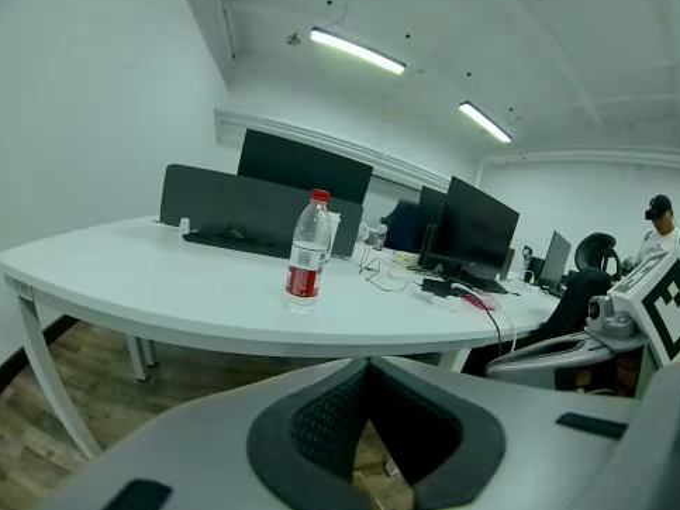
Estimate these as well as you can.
- What is the real-world size of the bottle at (313, 227) at its longest (centimeters)? Round it. Reply in plain English.
- I'd say 22 centimeters.
- Estimate the bottle at (313, 227)'s real width, not how big it looks in the image. Use centimeters. Round it. Reply in plain English.
- I'd say 6 centimeters.
- In this picture, how far from the camera is the bottle at (313, 227) (centimeters)? Round it. Reply in plain English.
- It's about 36 centimeters away.
